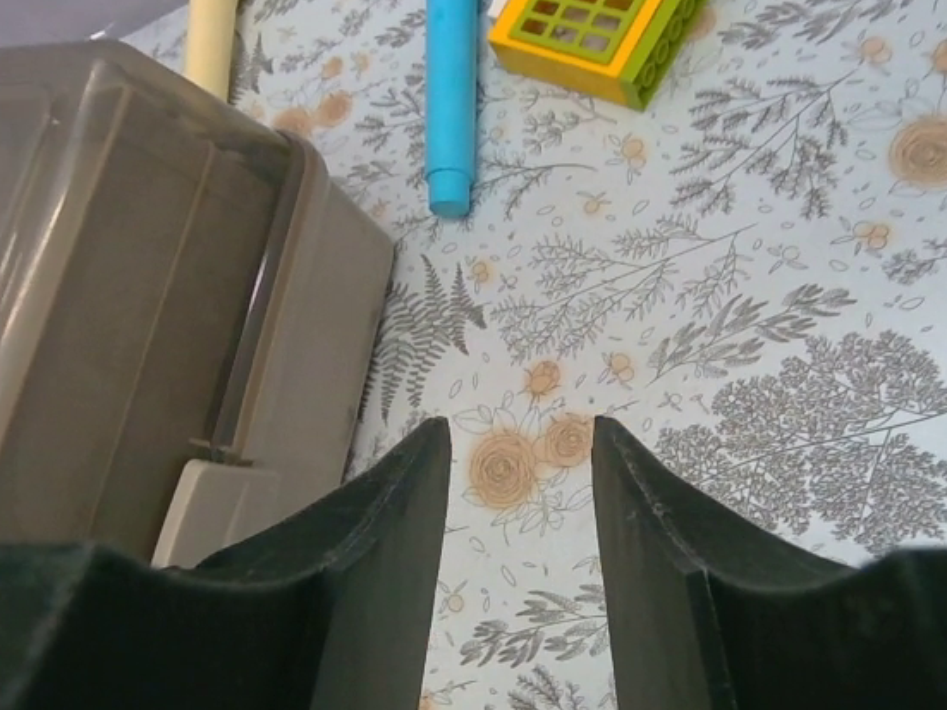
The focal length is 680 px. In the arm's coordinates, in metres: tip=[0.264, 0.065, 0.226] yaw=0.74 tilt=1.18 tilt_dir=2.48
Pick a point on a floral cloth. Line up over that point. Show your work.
Floral cloth: pixel (796, 269)
Going straight down, the gripper lands at: (681, 496)
Offset right in the picture ≈ 0.066 m
Offset up in the picture ≈ 0.114 m
Picture right, in the arm's axes = (cos(yaw), sin(yaw)) = (cos(0.74), sin(0.74)) = (0.738, 0.674)
Picture up, in the arm's axes = (-sin(yaw), cos(yaw)) = (-0.674, 0.738)
Move = offset right × picture right + offset up × picture up = 0.066 × (0.738, 0.674) + 0.114 × (-0.674, 0.738) = (-0.028, 0.129) m
Target = tip + move = (0.264, 0.065) + (-0.028, 0.129) = (0.236, 0.194) m
Length of the move = √((-0.028)² + 0.129²) = 0.132 m
Lined up before the move (within 0.02 m)? 0.132 ≥ 0.02, so no
